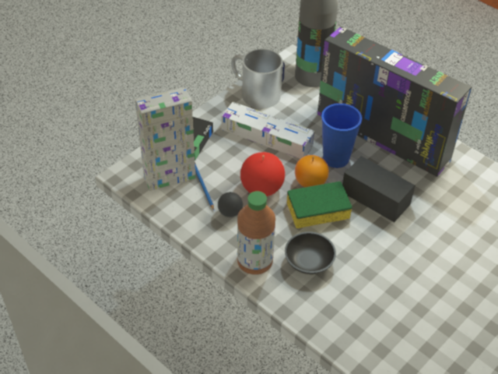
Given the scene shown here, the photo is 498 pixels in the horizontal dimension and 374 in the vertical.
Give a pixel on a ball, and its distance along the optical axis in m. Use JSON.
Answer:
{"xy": [229, 204], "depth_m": 1.448}

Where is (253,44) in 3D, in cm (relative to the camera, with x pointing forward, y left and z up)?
(293.3, -1.5, 51.1)

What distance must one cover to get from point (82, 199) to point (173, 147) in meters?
1.026

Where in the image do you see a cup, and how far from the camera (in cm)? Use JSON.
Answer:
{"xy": [339, 139], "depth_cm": 150.1}

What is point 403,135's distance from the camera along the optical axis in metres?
1.548

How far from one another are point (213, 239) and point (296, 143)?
10.25 inches

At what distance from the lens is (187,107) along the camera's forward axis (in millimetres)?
1409

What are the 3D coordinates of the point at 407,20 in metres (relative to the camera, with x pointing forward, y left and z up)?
(3.047, -0.592, 0.621)

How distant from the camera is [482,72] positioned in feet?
9.350

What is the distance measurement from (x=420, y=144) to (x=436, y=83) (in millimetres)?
134

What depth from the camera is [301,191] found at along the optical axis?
1484 millimetres

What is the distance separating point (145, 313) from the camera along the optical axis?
7.058ft

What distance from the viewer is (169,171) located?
1503mm

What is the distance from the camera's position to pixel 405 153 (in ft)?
5.170

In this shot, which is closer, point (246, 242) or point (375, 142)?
point (246, 242)

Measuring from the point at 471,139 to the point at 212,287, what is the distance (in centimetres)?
100.3

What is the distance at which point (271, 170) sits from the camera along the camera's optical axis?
4.808 feet

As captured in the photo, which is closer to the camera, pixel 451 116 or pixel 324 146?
pixel 451 116
